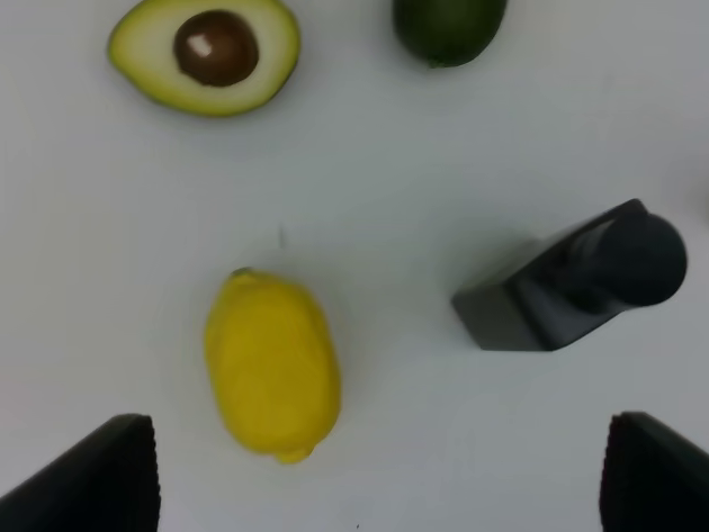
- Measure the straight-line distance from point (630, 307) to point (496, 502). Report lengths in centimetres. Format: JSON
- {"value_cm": 16.6}
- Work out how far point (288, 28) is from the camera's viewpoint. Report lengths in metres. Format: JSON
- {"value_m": 0.335}
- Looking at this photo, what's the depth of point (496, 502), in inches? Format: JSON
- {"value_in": 14.0}
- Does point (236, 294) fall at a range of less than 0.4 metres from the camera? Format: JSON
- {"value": true}
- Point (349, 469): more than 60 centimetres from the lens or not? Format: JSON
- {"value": false}
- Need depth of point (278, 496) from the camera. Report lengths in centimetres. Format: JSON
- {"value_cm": 34.5}
